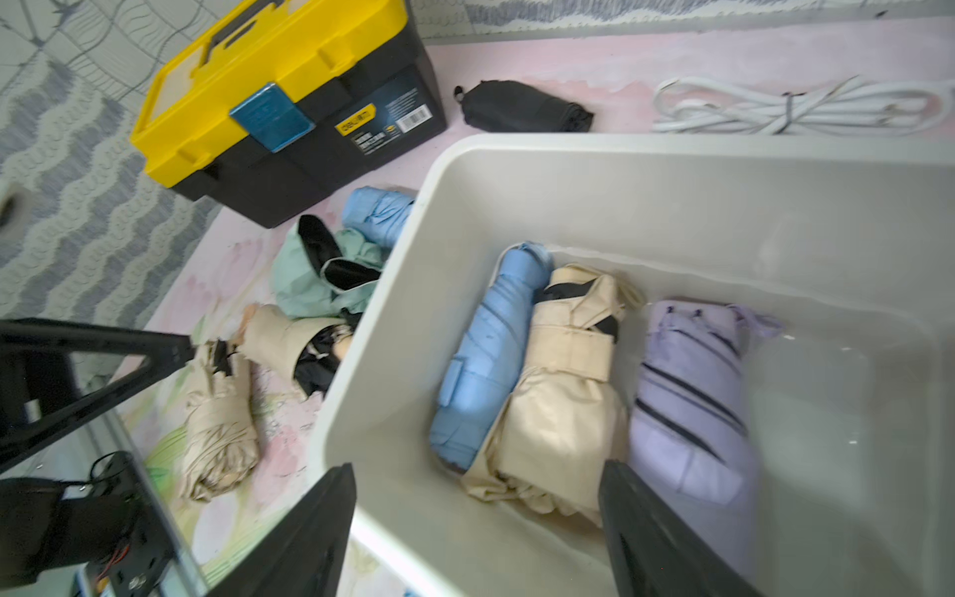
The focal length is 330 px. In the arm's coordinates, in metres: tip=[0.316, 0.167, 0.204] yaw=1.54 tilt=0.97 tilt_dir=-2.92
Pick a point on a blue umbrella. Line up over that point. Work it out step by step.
Blue umbrella: pixel (481, 356)
Spot straight below the gripper: (548, 477)
Gap right in the image ~ -0.040 m
Gap up in the image ~ 0.071 m
Image right, in the arm's axes = (cos(yaw), sin(yaw)) = (cos(1.54), sin(1.54)) = (0.031, 1.000)
Image up, in the arm's axes = (-sin(yaw), cos(yaw)) = (-1.000, 0.031)
Move = gap right * image right + gap up * image up = -0.040 * (0.031, 1.000) + 0.071 * (-1.000, 0.031) = (-0.072, -0.038) m
Target = tip + move = (0.316, 0.167) + (-0.072, -0.038) = (0.244, 0.129) m
Length of the move = sqrt((-0.072)**2 + (-0.038)**2) = 0.081 m
Lined up before moving (within 0.02 m)? 0.081 >= 0.02, so no
